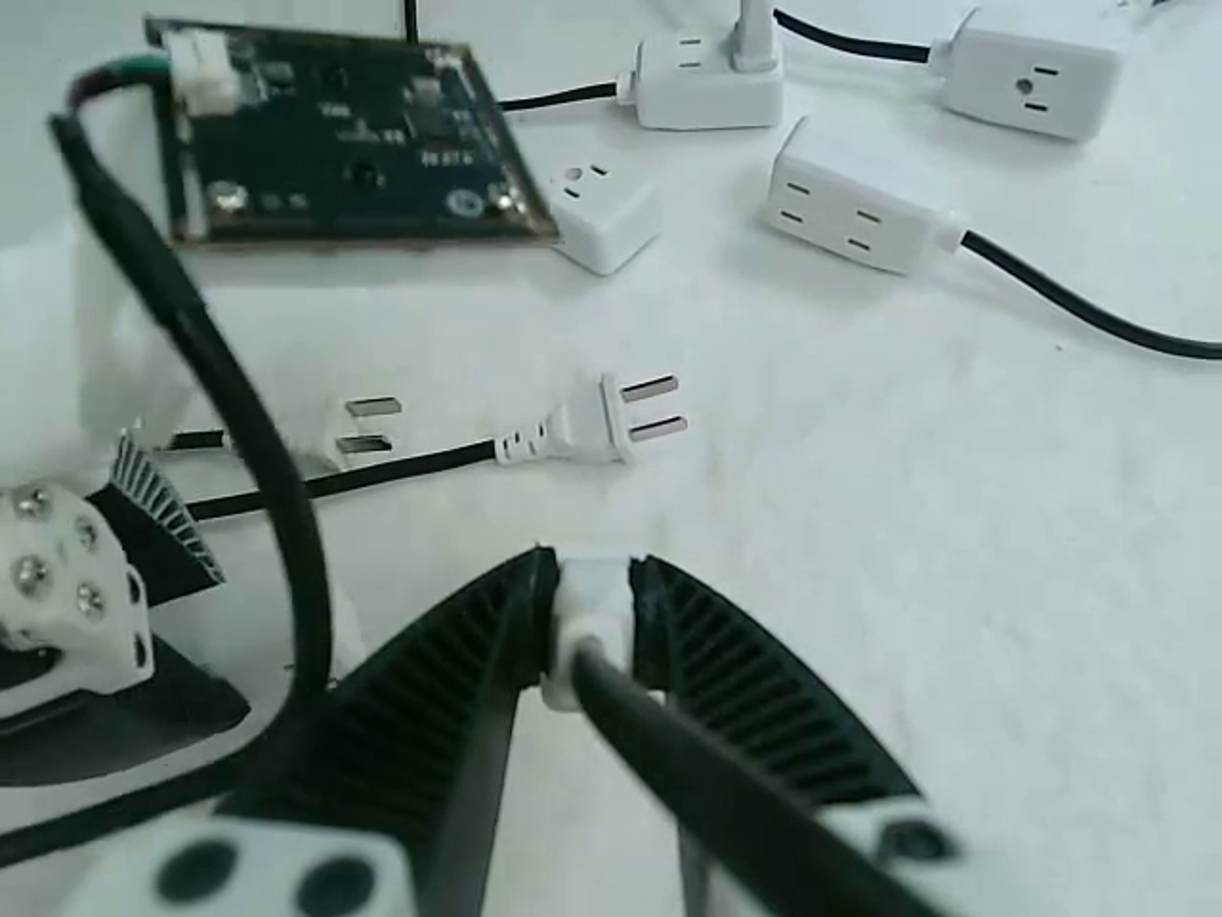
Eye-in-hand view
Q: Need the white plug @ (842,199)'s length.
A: About 54 mm, I think.
